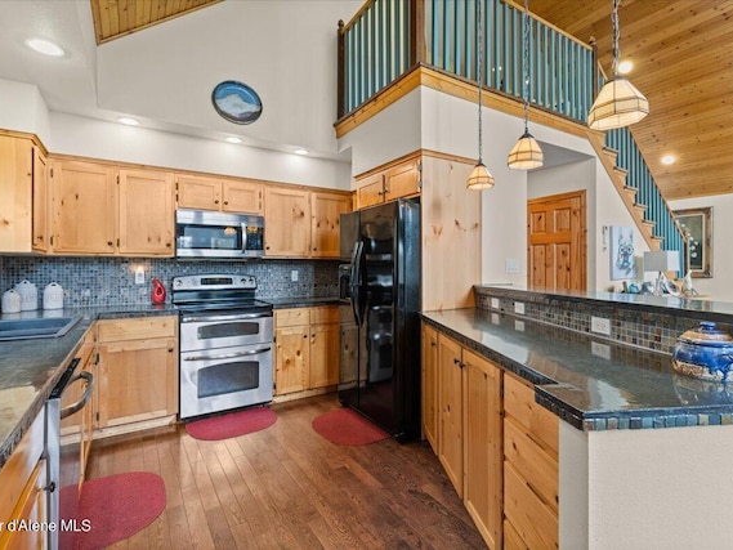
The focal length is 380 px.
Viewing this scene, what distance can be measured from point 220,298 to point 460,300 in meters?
2.29

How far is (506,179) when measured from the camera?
11.2 ft

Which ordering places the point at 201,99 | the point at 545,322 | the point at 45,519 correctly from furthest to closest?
the point at 201,99 → the point at 545,322 → the point at 45,519

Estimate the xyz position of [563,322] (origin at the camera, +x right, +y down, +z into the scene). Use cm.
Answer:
(111, 27, 213)

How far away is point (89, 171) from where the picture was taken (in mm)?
3144

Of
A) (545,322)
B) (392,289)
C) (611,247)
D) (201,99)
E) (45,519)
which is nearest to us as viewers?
(45,519)

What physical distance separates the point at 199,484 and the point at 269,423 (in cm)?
90

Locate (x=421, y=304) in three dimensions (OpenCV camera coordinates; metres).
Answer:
(0.42, 0.22, 2.92)

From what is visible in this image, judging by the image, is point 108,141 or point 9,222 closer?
point 9,222

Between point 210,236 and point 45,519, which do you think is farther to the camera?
point 210,236

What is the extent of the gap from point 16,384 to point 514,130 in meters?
3.74

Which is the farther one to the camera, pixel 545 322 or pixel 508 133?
pixel 508 133

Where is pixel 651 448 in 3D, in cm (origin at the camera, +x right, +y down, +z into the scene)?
(76, 47, 102)

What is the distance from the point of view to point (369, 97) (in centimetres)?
367

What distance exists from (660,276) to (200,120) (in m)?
5.01

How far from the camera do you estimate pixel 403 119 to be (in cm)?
313

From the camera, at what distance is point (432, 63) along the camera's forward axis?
3.03 metres

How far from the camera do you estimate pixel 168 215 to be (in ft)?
11.2

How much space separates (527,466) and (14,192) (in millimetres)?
3323

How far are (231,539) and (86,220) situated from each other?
266 centimetres

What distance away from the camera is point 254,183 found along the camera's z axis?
384 centimetres

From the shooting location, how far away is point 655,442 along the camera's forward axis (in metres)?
1.02

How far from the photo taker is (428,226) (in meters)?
2.95
